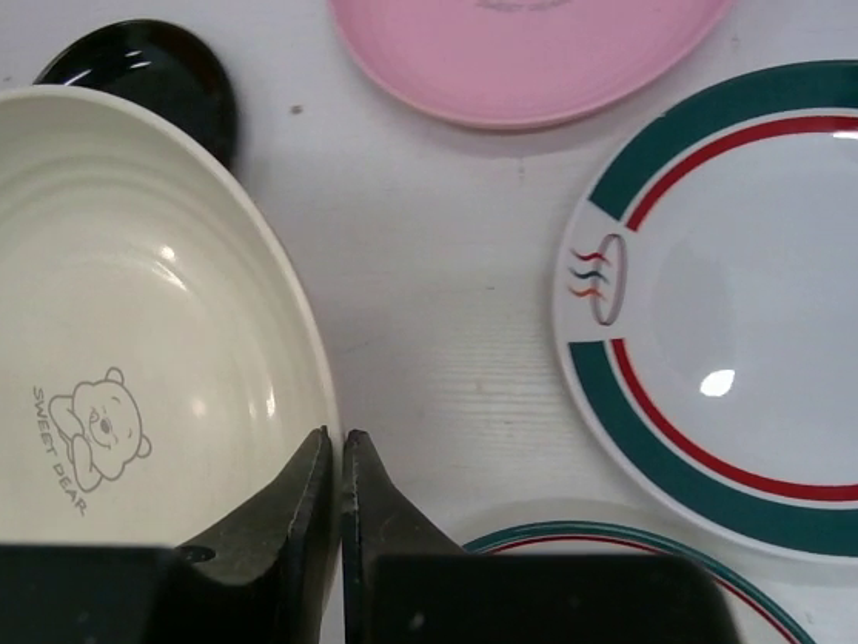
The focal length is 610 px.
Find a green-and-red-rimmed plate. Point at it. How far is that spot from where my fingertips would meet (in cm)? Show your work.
Where the fingertips would meet: at (339, 446), depth ≈ 14.9 cm
Green-and-red-rimmed plate: at (735, 308), depth ≈ 25.5 cm
Ahead = object depth − fingertip depth = 25.5 − 14.9 = 10.6 cm
Right of the fingertips ≈ 16.4 cm
Down from the fingertips ≈ -4.6 cm
Straight-line distance = √(ahead² + right² + down²) = √(10.6² + 16.4² + (-4.6)²) = 20.1 cm
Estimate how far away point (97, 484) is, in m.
0.194
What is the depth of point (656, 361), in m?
0.259
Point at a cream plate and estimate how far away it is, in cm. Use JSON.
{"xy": [59, 308], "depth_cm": 19.3}
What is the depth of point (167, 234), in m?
0.174
